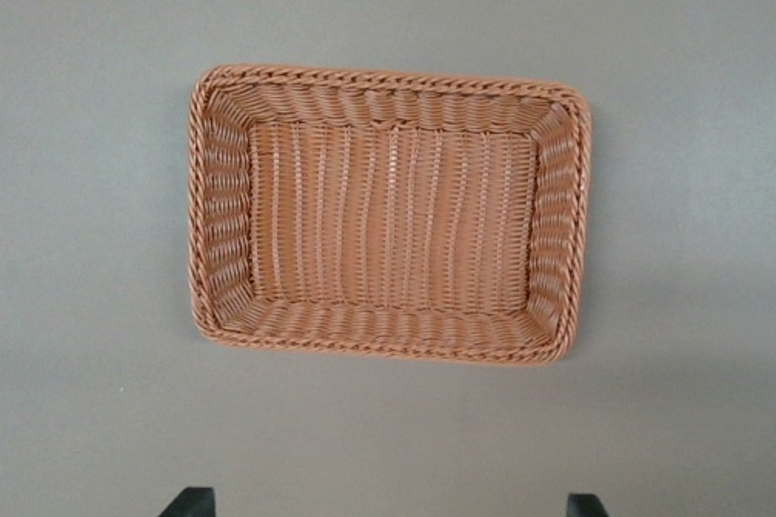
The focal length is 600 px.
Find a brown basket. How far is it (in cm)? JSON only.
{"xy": [379, 213], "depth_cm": 57.6}
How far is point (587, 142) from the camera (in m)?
0.506
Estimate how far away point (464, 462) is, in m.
0.616
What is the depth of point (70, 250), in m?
0.591
